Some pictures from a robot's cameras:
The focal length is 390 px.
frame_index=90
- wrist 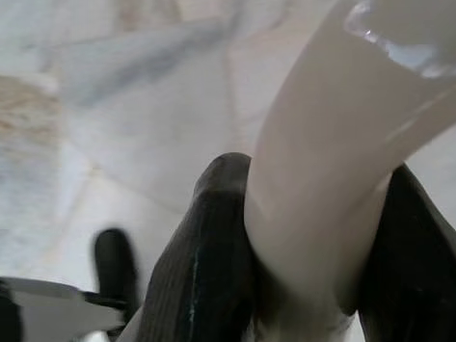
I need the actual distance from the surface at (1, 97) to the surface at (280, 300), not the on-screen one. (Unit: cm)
About 81.7 centimetres, straight-line.
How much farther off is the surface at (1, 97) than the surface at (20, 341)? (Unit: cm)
34.0 centimetres.
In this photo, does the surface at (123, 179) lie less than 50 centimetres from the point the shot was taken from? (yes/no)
no
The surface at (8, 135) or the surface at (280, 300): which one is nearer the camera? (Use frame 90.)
The surface at (280, 300) is closer to the camera.
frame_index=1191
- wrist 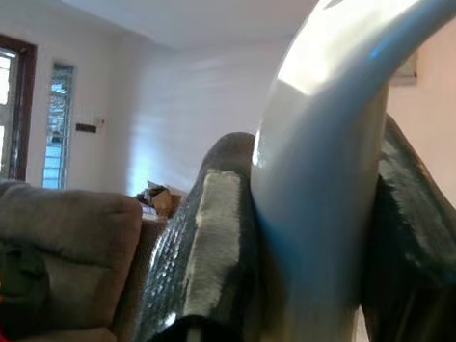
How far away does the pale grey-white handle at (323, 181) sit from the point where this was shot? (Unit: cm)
Looks like 6.0 centimetres.
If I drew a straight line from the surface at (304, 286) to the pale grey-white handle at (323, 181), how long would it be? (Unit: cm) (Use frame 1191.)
Looks like 2.2 centimetres.
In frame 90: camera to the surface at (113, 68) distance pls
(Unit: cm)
I'd say 70.9 centimetres.
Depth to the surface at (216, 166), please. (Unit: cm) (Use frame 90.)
About 8.5 centimetres.
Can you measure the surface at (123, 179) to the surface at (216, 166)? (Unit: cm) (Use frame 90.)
Close to 64.5 centimetres.
